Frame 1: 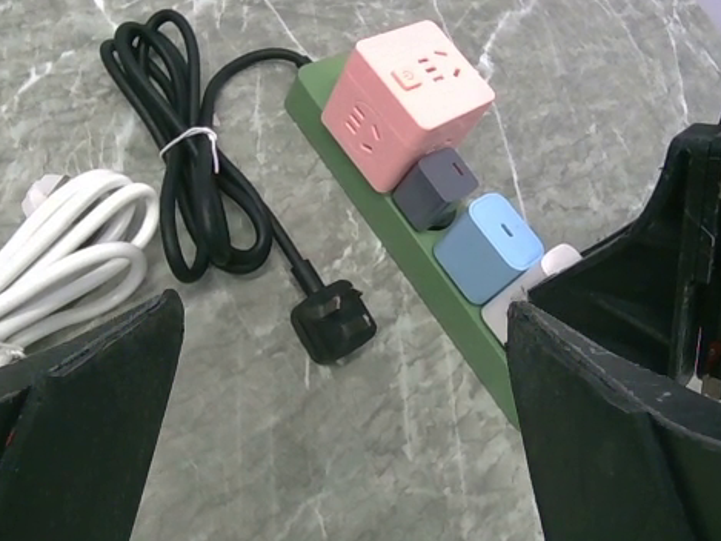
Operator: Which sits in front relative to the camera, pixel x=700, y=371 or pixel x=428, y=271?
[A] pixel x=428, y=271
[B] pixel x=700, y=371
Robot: [B]
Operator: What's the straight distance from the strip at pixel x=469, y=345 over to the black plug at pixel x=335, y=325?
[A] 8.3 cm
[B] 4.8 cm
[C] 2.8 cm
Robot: [A]
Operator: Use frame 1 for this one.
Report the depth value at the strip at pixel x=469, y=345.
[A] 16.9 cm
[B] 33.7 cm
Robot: [B]
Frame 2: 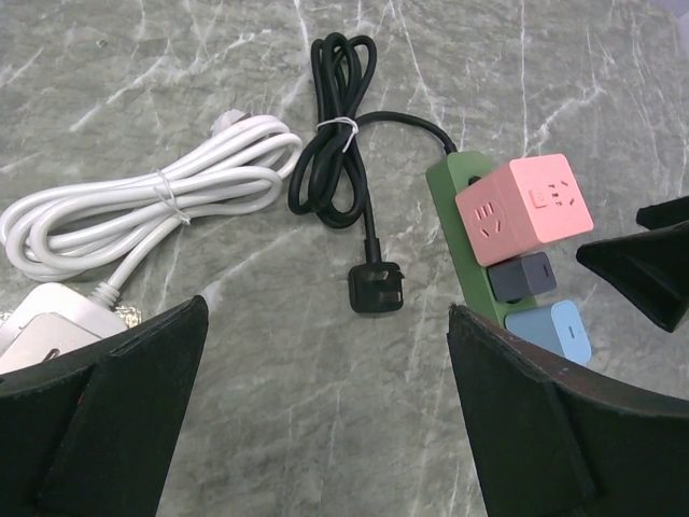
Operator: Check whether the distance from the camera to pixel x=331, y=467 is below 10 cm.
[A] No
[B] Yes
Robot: [A]
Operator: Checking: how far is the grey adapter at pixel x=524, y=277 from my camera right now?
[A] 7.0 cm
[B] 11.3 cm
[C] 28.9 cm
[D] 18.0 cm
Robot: [C]
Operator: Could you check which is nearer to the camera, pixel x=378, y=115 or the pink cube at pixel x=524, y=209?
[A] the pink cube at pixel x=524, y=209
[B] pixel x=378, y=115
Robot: [A]
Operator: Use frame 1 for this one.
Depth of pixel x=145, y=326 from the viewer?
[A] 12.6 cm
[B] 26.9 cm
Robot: [A]
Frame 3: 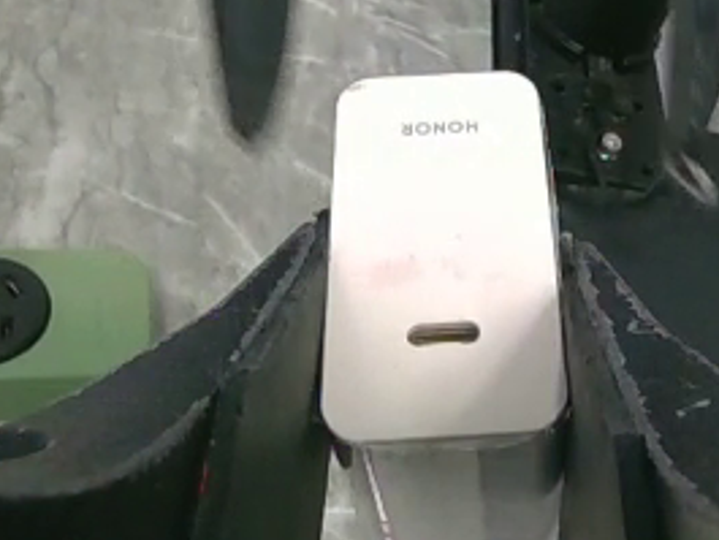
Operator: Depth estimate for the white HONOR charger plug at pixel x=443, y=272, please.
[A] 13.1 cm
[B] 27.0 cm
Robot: [A]
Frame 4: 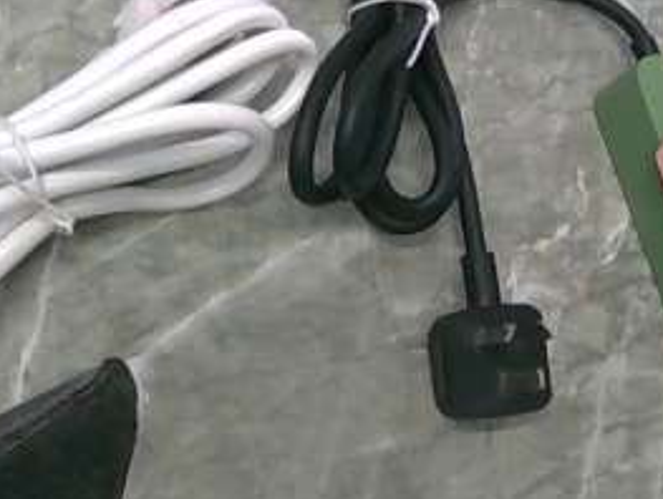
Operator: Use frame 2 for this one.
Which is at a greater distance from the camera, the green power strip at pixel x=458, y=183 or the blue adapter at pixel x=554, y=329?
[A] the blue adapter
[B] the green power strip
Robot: [B]
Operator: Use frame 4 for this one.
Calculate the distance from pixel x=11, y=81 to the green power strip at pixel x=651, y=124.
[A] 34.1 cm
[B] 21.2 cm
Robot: [B]
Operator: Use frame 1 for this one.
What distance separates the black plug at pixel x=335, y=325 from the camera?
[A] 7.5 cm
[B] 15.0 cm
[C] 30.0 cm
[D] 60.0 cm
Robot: [C]
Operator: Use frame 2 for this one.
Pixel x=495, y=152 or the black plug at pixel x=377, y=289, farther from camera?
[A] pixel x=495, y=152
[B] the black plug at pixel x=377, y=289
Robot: [A]
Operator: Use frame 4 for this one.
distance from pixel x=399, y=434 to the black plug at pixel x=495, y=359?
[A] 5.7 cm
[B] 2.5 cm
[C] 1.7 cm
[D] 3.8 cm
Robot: [D]
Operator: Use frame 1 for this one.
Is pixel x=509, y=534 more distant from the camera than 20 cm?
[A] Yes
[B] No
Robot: [A]
